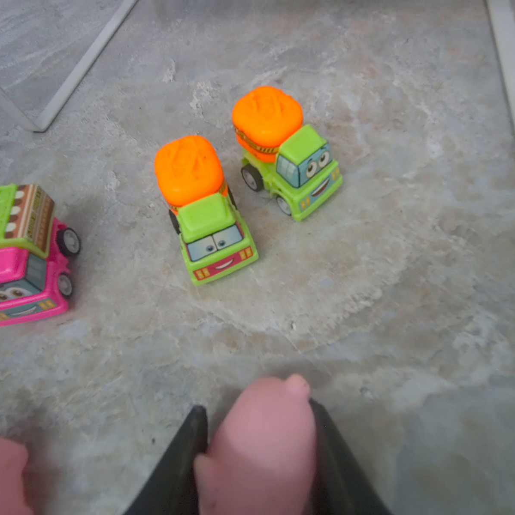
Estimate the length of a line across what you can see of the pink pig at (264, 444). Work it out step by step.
Actual span ≈ 2.8 cm
Edges: (210, 444), (315, 444)
Apparent span = 315 - 210 = 105 px
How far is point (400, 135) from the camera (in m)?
0.150
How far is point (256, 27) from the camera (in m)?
0.215
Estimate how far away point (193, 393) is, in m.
0.109
